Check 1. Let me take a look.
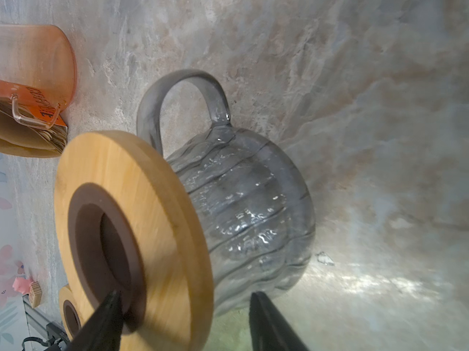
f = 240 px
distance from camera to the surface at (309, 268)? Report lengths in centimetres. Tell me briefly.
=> Maybe 16.8 cm.
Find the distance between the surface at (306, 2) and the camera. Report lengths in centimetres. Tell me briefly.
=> Estimated at 14.4 cm.
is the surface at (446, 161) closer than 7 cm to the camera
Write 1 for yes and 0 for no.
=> 0
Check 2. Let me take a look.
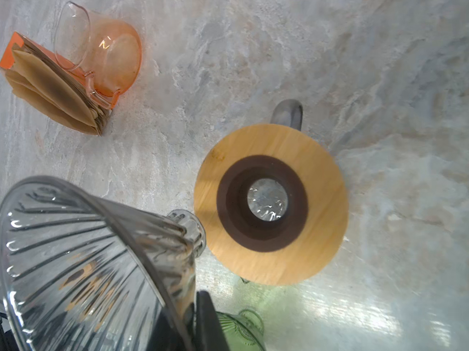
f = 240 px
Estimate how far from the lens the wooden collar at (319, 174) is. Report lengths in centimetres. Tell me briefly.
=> Maybe 15.7 cm.
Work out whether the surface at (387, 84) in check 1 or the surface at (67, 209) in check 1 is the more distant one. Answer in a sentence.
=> The surface at (387, 84) in check 1 is further.
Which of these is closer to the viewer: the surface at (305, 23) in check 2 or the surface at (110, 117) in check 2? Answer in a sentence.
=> It looks like the surface at (305, 23) in check 2 is nearer.
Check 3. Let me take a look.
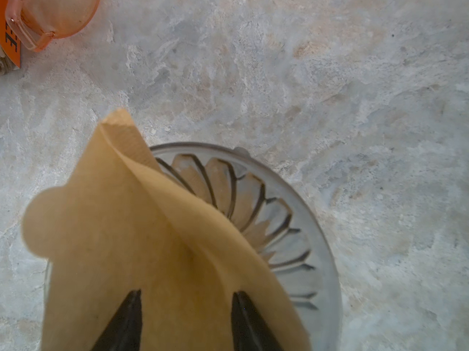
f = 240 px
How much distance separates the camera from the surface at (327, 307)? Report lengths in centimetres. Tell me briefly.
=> Somewhere near 9.7 cm.
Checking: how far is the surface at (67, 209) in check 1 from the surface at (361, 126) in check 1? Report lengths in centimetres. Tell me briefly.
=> About 15.3 cm apart.
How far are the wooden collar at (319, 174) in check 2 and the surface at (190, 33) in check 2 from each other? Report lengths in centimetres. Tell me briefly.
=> Just about 25.6 cm.
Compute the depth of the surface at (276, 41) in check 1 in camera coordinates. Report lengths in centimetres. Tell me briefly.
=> Approximately 15.5 cm.
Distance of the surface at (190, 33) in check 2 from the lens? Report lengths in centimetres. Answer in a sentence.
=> It's 30.9 cm away.
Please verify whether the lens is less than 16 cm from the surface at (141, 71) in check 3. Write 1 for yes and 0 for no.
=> 0
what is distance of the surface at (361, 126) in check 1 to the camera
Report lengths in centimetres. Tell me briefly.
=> Looks like 14.2 cm.
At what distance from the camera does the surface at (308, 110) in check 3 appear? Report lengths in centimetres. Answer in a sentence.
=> The depth is 27.3 cm.
